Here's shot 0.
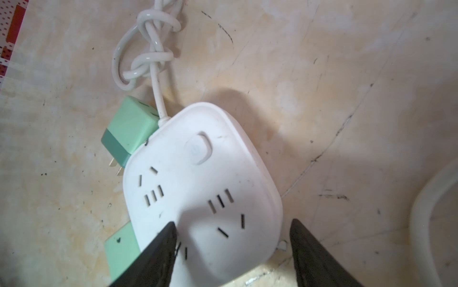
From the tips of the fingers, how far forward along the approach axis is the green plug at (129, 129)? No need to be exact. 6 cm
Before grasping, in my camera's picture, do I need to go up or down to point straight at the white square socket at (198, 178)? up
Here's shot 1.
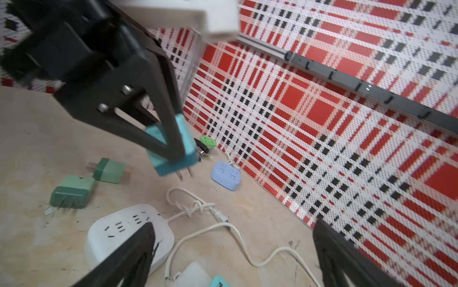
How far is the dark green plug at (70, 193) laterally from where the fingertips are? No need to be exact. left: 24 cm
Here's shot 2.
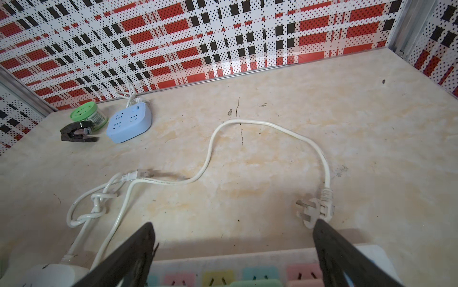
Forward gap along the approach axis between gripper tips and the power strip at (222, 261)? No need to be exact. 3 cm
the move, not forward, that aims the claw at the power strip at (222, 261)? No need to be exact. left: 1 cm, down: 9 cm
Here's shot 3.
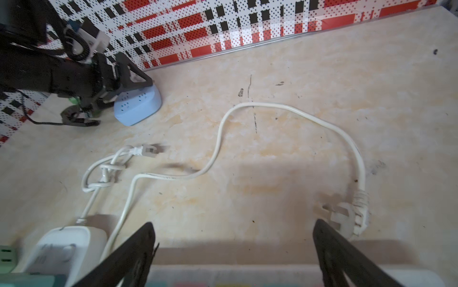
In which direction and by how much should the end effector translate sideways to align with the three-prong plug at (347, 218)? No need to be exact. right: 11 cm
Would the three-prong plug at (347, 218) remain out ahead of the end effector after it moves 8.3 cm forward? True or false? false
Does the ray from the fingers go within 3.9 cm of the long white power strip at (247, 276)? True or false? false
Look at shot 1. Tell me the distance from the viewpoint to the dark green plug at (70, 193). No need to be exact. 25 cm
